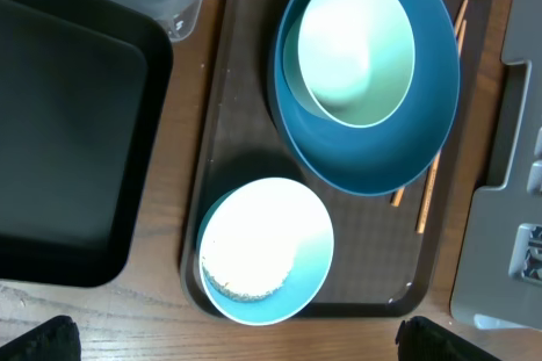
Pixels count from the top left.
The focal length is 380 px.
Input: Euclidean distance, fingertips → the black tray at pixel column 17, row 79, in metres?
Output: 0.246
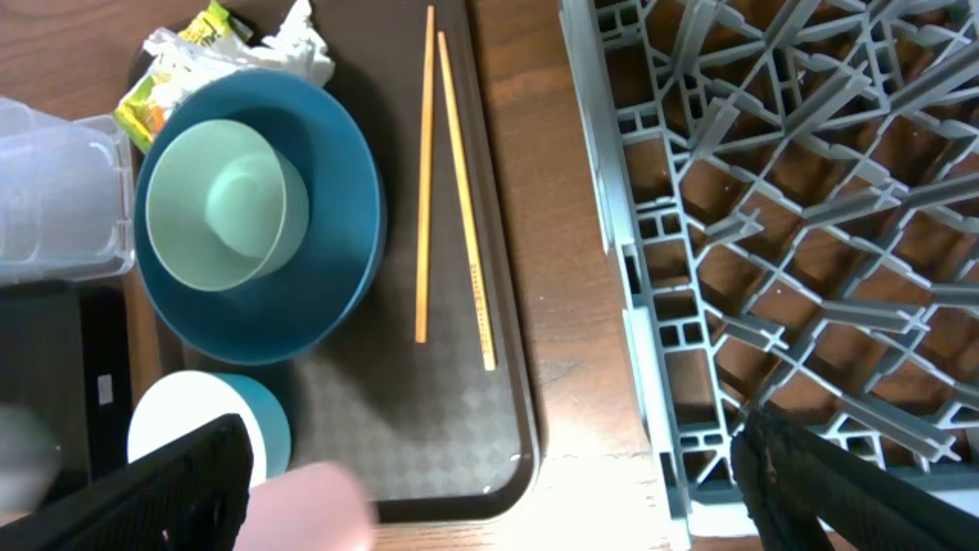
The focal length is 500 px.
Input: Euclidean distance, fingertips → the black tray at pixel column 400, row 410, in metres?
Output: 0.277
